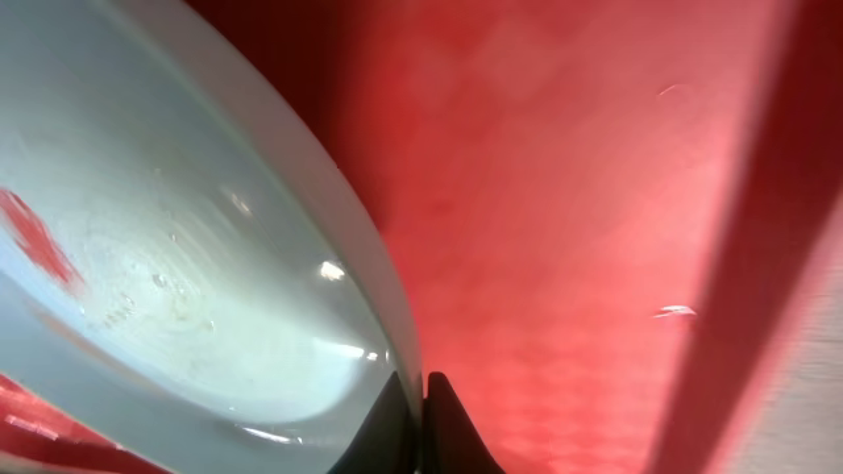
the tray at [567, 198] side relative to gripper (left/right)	right
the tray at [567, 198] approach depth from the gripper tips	2 centimetres
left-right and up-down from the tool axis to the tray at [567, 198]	right: 4 centimetres / up: 4 centimetres
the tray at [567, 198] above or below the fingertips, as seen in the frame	above
